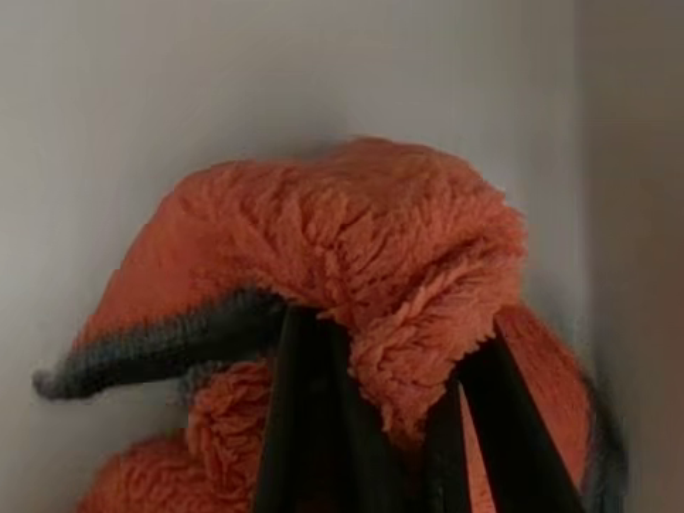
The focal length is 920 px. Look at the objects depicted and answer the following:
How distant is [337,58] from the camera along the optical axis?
0.589ft

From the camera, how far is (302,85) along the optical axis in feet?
0.587

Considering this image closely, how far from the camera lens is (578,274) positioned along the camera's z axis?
183 millimetres

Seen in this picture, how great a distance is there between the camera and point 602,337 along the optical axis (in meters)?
0.180

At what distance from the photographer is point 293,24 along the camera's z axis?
0.179 metres

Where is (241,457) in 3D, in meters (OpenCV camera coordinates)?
(-0.014, 0.028, 0.124)

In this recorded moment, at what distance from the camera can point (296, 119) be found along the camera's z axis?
0.588 ft

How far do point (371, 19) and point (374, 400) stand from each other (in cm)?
9.9

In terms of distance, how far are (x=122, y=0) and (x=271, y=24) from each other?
0.028m

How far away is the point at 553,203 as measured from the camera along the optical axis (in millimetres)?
181

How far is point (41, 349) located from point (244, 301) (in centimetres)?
6.3

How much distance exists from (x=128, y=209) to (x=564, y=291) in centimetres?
8.7

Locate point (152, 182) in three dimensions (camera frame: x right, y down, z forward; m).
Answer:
(-0.036, -0.014, 0.176)

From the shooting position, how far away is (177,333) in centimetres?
14.1

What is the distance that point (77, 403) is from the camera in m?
0.174

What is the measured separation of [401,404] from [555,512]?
0.021 metres

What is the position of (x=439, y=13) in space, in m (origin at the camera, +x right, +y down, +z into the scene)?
(0.018, -0.046, 0.180)
